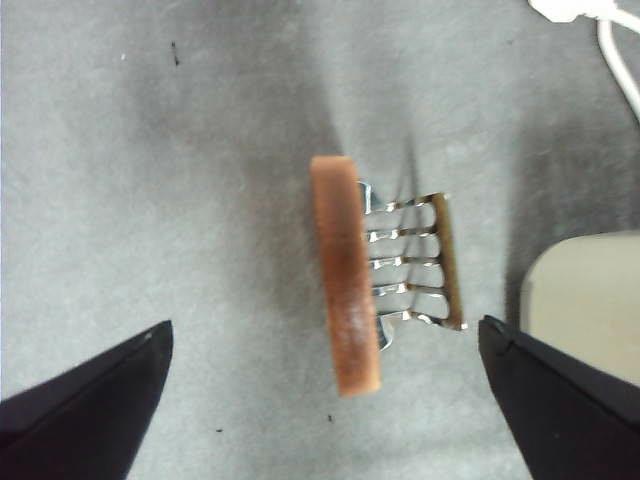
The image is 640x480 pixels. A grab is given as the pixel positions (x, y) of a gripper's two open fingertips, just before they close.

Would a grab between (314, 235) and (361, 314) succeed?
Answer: No

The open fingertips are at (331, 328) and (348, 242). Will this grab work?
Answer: No

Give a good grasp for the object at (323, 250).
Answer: [[292, 281], [382, 269]]

